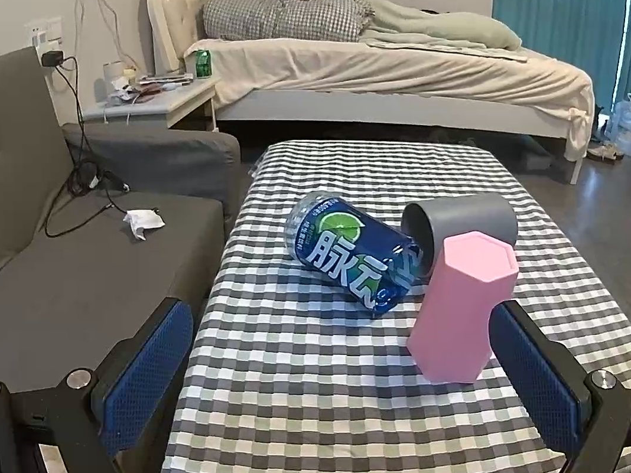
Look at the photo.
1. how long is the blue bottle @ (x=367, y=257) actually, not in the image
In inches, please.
4.8 inches
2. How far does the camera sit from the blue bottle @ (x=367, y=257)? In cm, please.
26.6 centimetres
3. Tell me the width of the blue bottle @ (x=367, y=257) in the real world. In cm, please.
5.9 centimetres
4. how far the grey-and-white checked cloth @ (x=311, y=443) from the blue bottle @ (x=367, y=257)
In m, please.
0.139 metres
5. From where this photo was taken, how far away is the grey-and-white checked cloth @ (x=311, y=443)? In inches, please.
7.4 inches
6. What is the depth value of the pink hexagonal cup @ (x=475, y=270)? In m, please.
0.199 metres
